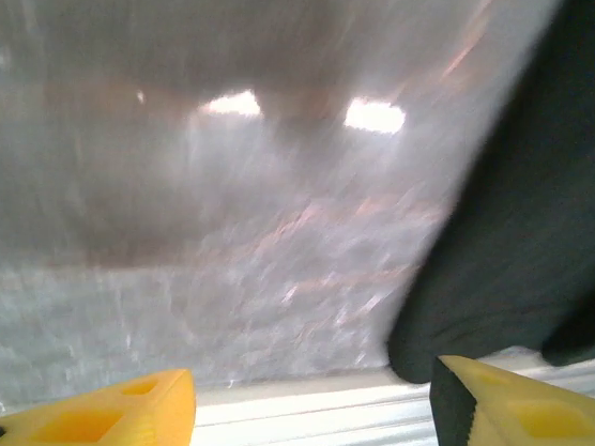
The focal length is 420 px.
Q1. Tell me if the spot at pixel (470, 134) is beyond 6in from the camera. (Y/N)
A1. N

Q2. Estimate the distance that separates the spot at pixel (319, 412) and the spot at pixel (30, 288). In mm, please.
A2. about 141mm

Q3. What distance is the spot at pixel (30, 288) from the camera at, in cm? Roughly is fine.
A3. about 11cm

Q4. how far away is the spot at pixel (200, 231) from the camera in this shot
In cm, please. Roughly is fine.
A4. about 11cm

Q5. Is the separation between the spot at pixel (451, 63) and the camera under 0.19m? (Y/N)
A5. Y

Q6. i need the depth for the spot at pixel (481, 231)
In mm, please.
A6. about 131mm

